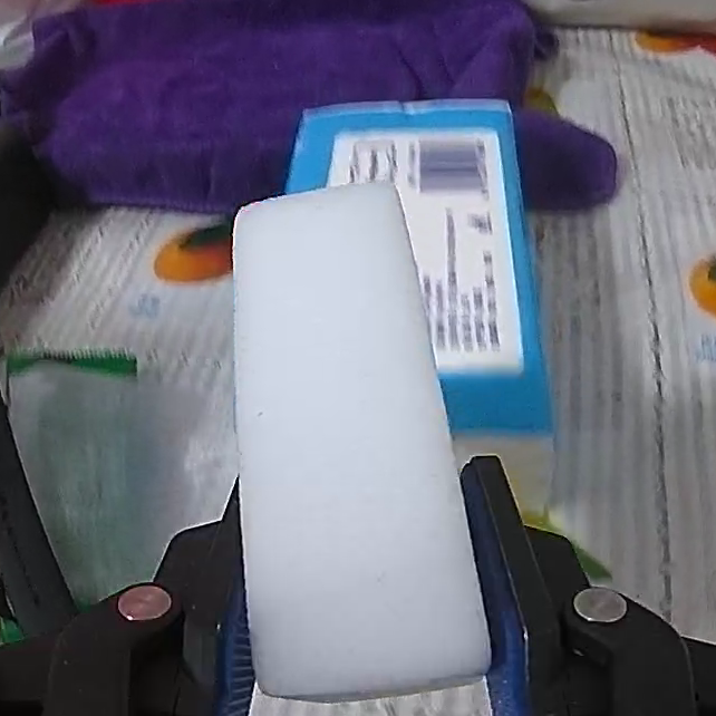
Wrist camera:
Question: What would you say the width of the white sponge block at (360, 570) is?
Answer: 2.9 centimetres.

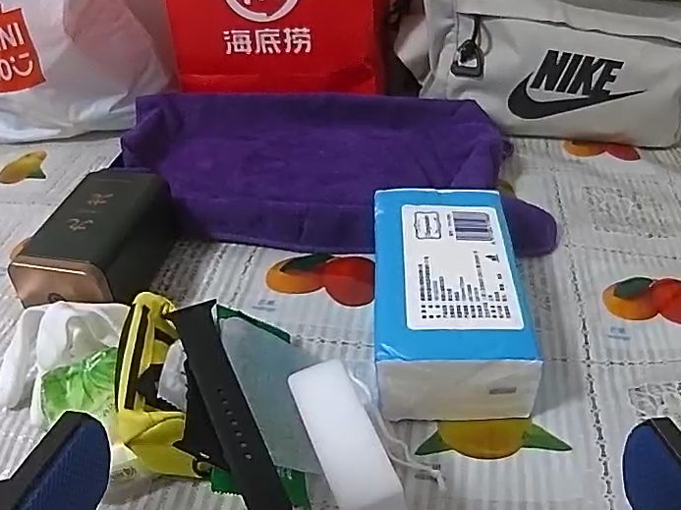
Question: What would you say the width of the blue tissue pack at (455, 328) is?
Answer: 8.7 centimetres.

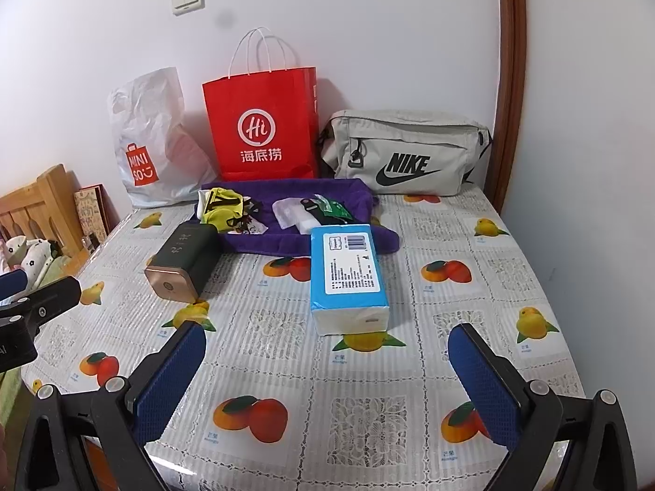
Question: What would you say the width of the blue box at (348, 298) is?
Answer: 8.6 centimetres.

